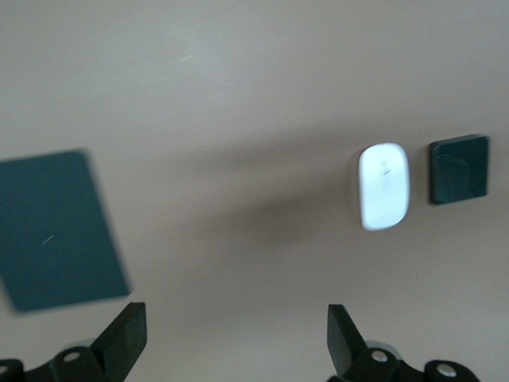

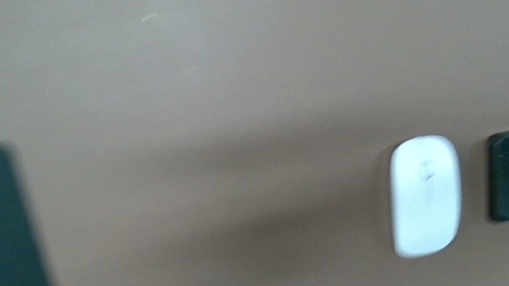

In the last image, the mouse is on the right.
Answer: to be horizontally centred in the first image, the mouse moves left.
